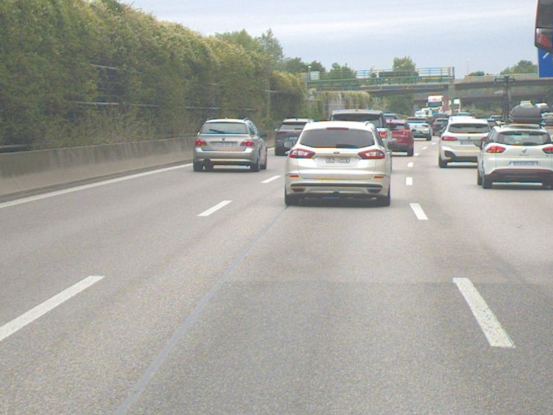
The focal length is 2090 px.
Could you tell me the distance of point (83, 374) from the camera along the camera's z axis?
12444mm

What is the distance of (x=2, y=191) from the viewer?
120ft

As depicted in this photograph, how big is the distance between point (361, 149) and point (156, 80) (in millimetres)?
30322

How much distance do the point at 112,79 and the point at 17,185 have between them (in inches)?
649

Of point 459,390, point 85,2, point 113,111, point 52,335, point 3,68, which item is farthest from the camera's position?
point 113,111

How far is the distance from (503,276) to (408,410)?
9.35 m

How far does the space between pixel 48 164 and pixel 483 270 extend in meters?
22.6

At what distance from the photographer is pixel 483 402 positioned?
11.3m

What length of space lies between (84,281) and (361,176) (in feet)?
50.8

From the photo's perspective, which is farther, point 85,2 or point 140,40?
point 140,40

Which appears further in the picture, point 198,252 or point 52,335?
point 198,252

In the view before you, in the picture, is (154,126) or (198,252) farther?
(154,126)

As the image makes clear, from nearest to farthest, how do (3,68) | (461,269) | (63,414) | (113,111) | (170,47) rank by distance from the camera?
(63,414) → (461,269) → (3,68) → (113,111) → (170,47)

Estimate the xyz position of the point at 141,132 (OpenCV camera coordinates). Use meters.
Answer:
(-3.73, -2.05, 57.97)

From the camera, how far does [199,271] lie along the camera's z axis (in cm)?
2025

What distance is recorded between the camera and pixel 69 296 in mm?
17550

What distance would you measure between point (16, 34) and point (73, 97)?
7.17m

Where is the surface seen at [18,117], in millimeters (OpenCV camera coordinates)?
(-5133, -1787, 41777)

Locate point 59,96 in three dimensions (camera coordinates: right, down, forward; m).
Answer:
(-4.72, -2.38, 45.64)

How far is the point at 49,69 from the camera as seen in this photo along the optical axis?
44.6 metres

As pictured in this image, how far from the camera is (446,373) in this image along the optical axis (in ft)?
41.3

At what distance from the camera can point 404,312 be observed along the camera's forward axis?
16.4m

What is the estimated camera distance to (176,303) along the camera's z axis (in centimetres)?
1706
